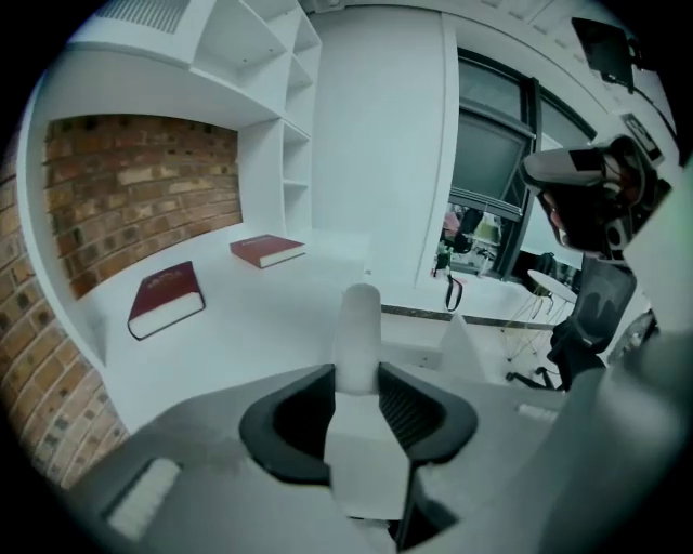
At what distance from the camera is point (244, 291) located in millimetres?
319

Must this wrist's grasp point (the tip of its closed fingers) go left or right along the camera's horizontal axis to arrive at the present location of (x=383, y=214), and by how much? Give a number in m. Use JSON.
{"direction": "right", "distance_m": 0.214}

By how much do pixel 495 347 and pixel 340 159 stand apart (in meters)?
1.95

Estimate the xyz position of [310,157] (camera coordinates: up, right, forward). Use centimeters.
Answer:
(64.5, -21.8, 72.9)

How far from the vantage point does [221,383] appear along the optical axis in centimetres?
14.7

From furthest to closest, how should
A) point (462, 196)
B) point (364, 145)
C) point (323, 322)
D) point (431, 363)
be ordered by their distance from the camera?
point (462, 196), point (364, 145), point (431, 363), point (323, 322)

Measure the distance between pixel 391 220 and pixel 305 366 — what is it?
1.09m

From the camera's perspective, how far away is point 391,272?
4.160 ft

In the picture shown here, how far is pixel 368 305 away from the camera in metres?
0.12

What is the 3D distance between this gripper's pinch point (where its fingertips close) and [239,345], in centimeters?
19.9

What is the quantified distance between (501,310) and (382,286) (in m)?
1.26

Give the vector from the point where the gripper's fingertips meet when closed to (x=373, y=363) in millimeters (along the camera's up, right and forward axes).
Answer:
(-4, 7, -6)

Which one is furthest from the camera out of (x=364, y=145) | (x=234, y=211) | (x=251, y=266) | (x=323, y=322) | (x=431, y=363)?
(x=364, y=145)

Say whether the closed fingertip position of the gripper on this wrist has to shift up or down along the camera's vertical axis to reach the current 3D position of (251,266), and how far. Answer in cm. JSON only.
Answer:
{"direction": "up", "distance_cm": 9.0}

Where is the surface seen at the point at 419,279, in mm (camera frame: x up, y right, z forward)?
(-2, 546, 1257)

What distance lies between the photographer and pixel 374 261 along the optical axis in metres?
1.25

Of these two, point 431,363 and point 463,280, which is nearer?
point 431,363

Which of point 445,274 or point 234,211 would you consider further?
point 445,274

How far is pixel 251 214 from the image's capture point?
0.63m

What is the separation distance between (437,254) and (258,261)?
50.14 inches

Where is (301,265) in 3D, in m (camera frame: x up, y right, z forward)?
(0.040, -0.144, 0.457)

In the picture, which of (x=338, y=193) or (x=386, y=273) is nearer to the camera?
(x=338, y=193)

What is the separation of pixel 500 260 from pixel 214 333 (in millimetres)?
2117

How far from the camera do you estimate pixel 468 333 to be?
0.27 metres

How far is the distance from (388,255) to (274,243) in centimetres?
87.9

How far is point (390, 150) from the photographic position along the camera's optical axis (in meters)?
0.87

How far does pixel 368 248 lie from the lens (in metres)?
0.66
